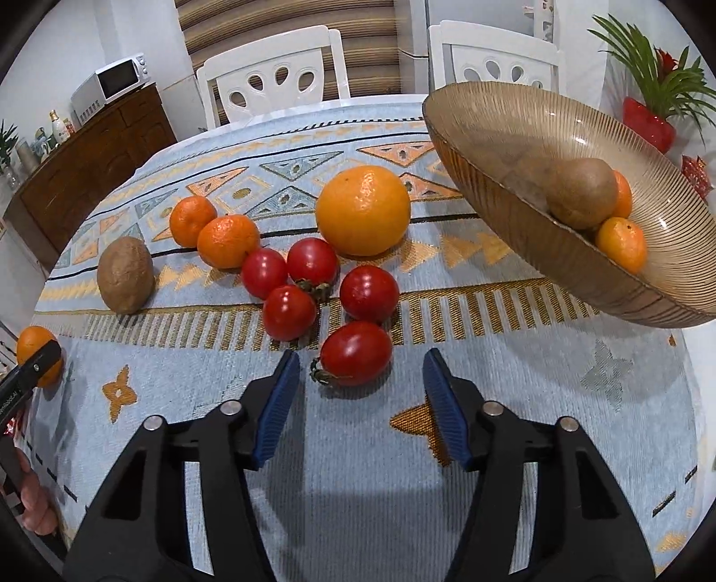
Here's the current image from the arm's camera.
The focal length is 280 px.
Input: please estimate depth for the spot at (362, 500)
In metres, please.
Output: 0.091 metres
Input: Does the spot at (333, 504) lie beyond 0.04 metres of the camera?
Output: yes
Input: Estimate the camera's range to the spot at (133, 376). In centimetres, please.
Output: 13.3 centimetres
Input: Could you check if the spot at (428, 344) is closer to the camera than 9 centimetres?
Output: no
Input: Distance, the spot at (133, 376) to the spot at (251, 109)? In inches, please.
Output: 25.8 inches
